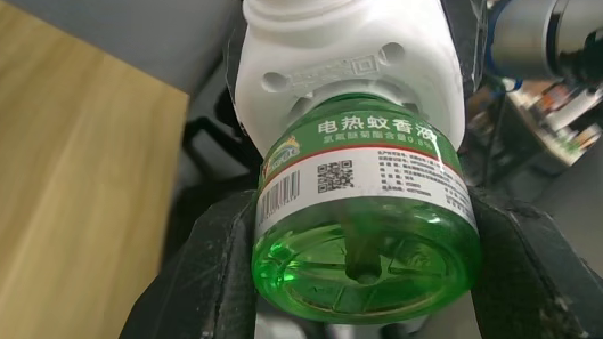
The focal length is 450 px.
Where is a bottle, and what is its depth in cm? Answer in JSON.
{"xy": [363, 222], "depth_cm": 7.2}
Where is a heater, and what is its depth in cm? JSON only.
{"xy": [351, 17], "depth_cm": 9.1}
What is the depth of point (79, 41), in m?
0.521
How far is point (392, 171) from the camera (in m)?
0.076
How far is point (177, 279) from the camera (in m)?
0.066
